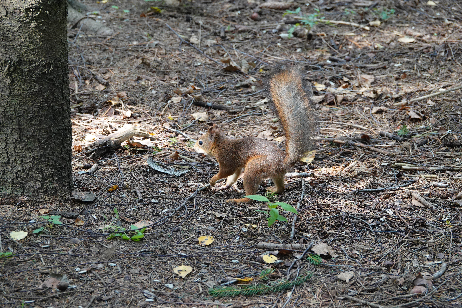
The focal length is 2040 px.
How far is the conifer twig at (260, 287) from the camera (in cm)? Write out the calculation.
Opposite edges: (210, 294), (310, 278)
Actual size ≈ 19.4 cm
Size in the image = √((310 - 210)² + (294 - 278)²) = 101 px
Distance from the camera = focal length · actual size / size in the image = 2040 · 19.4 / 101 = 391.8 cm
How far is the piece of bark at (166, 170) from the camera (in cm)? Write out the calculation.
Opposite edges: (147, 158), (186, 172)
Actual size ≈ 9.2 cm
Size in the image = √((186 - 147)² + (172 - 158)²) = 41 px
Distance from the camera = focal length · actual size / size in the image = 2040 · 9.2 / 41 = 457.8 cm
